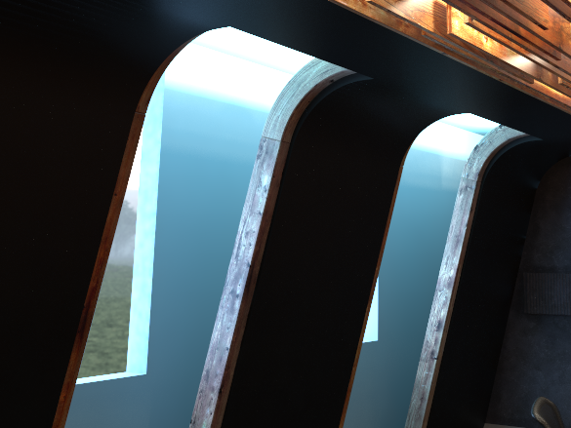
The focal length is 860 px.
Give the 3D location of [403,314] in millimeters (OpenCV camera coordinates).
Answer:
(1303, 1087, 9664)

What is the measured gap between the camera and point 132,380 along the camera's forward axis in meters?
6.41

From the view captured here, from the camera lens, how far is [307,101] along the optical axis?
5.83 m

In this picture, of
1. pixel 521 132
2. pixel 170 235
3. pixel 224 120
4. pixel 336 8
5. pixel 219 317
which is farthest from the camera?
pixel 521 132

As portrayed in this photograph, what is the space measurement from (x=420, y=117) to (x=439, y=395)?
3.35m

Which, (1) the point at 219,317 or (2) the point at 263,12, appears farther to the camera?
(1) the point at 219,317

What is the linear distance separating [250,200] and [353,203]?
1082mm

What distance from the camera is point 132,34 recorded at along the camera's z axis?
431 centimetres

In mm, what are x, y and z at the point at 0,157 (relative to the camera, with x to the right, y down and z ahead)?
(-1333, -275, 4158)

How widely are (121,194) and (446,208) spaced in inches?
255

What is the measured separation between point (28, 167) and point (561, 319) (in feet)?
22.9

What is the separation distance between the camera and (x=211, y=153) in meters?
7.07

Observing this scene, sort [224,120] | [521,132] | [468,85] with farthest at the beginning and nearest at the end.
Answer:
1. [521,132]
2. [224,120]
3. [468,85]

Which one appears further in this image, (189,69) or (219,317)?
(189,69)

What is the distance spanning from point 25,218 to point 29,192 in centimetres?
13

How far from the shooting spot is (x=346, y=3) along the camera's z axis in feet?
11.6

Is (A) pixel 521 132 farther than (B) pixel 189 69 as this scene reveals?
Yes

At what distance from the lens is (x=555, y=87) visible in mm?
5117

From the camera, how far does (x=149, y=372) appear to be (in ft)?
21.5

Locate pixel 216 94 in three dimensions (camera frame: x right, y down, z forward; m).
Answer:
(-0.58, -0.99, 7.12)

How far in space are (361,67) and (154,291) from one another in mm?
2429

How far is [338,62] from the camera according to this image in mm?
5122

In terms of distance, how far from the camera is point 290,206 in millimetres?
6078
